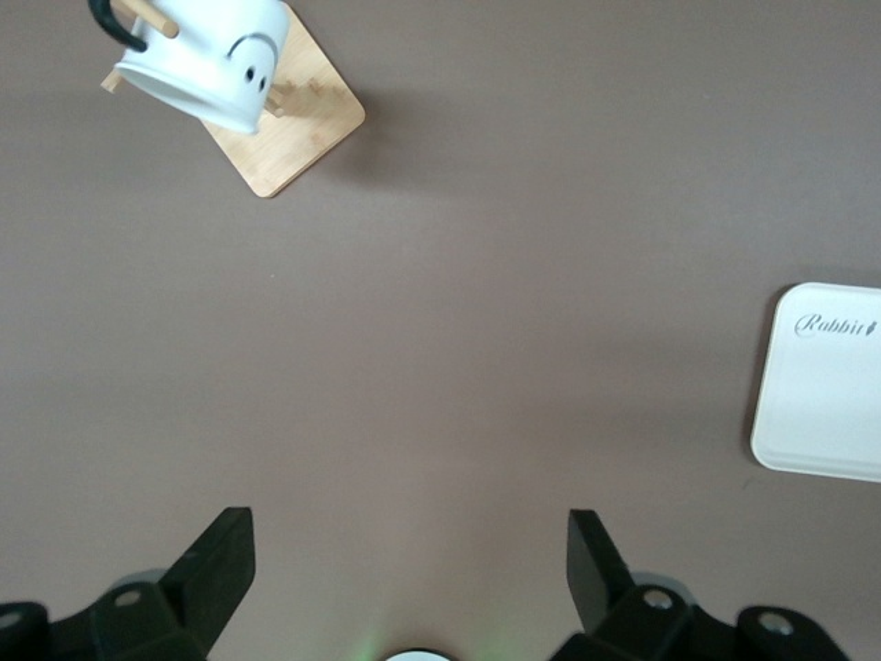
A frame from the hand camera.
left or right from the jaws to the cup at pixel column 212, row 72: left
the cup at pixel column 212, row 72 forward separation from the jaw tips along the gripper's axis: 19.5 centimeters
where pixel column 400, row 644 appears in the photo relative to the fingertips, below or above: below
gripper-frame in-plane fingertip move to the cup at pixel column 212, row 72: left: 13.9 centimeters, then up: 21.6 centimeters
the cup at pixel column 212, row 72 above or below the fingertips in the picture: above
